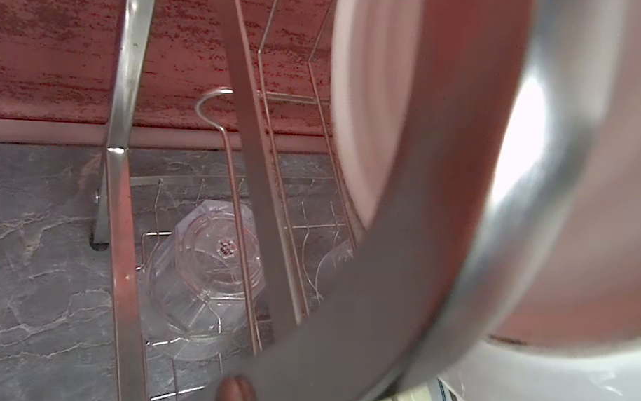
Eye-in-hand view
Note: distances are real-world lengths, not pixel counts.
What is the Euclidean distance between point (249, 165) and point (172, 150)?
38.4 cm
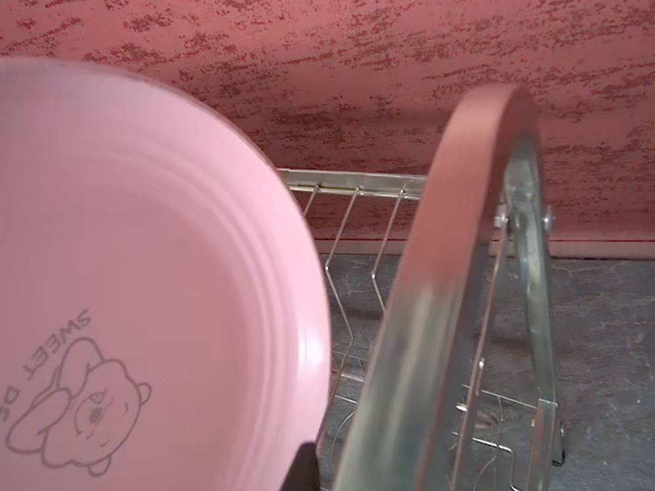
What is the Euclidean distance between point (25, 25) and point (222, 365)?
49.2 cm
